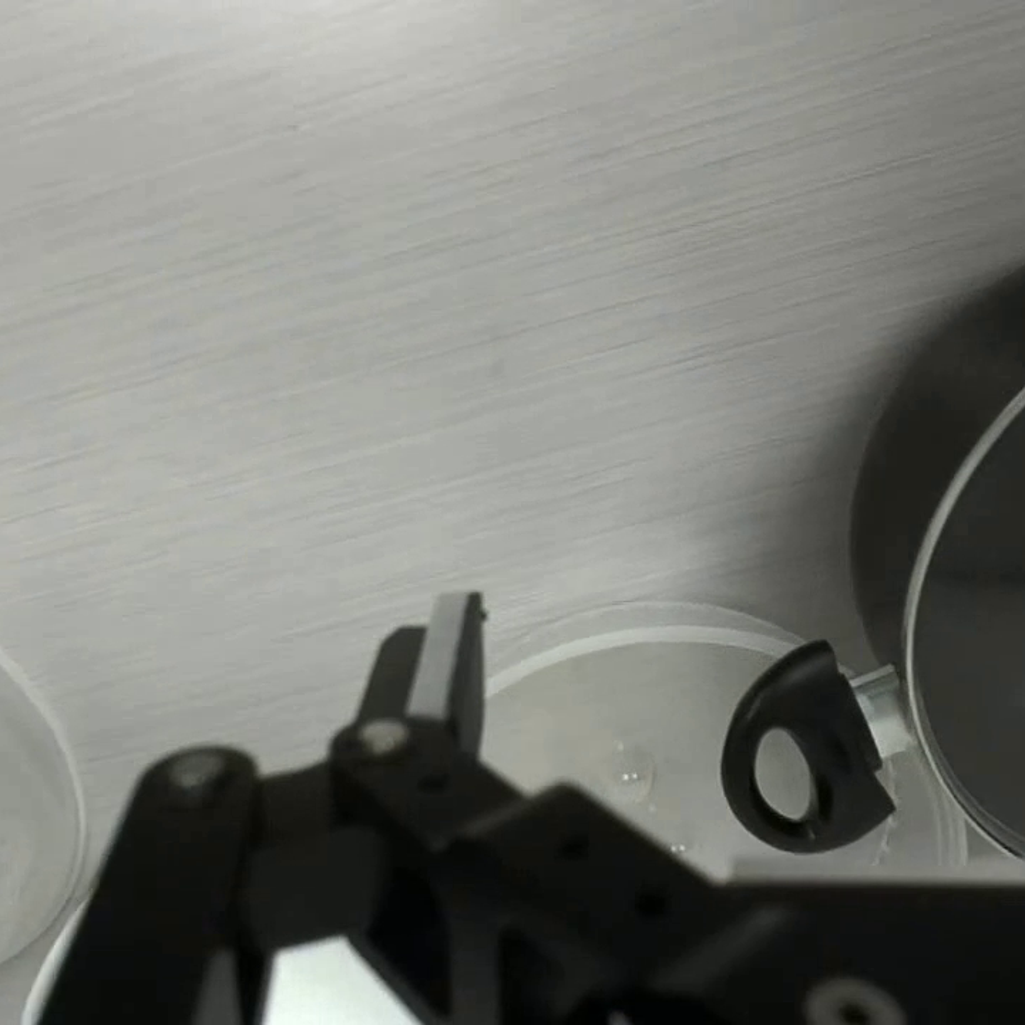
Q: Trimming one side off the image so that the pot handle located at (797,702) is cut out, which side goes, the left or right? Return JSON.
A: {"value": "right"}
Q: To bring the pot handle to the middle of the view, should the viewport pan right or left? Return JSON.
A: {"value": "right"}
